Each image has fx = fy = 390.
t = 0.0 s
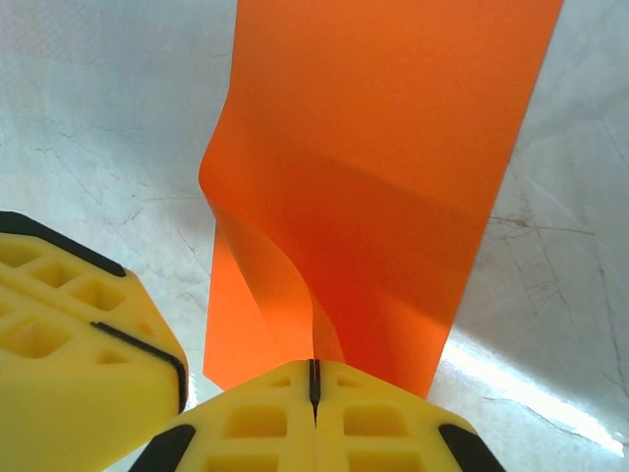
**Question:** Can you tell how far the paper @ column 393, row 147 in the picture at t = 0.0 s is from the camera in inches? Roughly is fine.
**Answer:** 4

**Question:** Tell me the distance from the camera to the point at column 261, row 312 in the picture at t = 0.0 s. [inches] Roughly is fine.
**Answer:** 6

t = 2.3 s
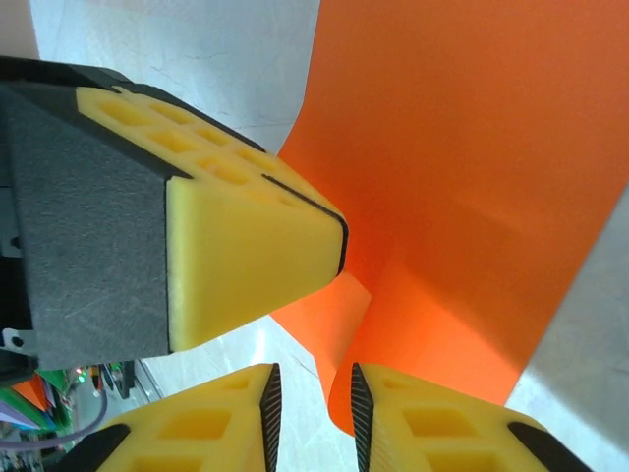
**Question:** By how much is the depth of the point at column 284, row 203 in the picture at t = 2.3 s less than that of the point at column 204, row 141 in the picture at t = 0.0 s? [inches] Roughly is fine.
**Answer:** 3

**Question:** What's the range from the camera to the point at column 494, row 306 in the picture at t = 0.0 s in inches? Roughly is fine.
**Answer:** 4

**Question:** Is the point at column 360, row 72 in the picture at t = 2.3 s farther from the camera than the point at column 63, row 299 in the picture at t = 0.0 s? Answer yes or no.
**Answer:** yes

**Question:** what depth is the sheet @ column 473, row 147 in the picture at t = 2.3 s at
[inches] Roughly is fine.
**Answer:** 4

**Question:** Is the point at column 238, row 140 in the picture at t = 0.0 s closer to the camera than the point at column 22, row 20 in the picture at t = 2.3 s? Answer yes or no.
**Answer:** no

